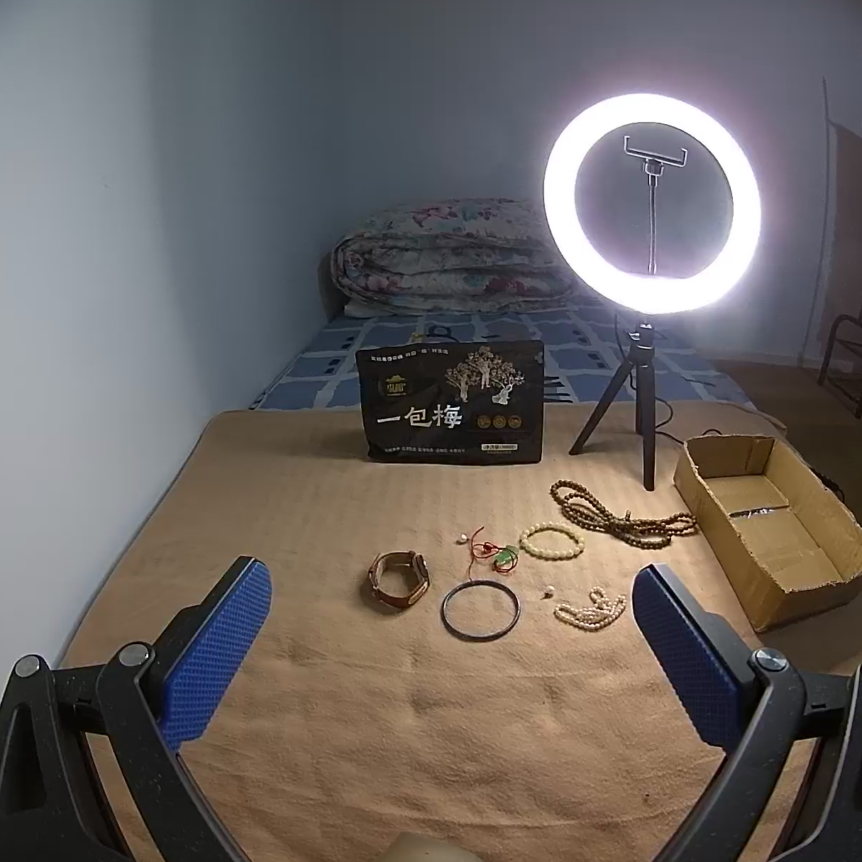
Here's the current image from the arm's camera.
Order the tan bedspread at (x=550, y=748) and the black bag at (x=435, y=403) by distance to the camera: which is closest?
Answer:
tan bedspread
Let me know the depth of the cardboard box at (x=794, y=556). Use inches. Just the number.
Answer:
14.6
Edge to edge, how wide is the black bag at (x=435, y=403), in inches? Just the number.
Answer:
6.2
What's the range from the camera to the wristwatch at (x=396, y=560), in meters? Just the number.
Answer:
0.427
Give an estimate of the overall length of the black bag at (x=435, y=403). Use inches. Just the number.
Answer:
9.2
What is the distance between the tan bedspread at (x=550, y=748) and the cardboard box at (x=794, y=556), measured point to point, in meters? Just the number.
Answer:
0.353
